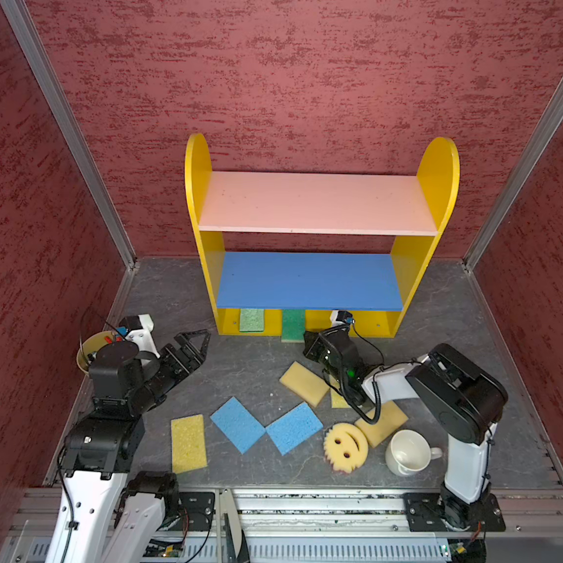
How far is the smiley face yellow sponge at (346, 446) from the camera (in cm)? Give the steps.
Edges: (323, 446), (369, 446)
Actual size ≈ 10.6 cm
Size in the image = 369 - 323 = 46 px
Focal length ≈ 360 px
Distance = focal length · actual size / size in the image = 360 · 10.6 / 46 = 83.0 cm
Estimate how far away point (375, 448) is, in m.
0.832
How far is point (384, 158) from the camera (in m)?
0.979
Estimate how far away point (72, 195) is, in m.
0.954
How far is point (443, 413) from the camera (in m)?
0.540
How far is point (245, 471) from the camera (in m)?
0.807
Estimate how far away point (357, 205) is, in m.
0.779
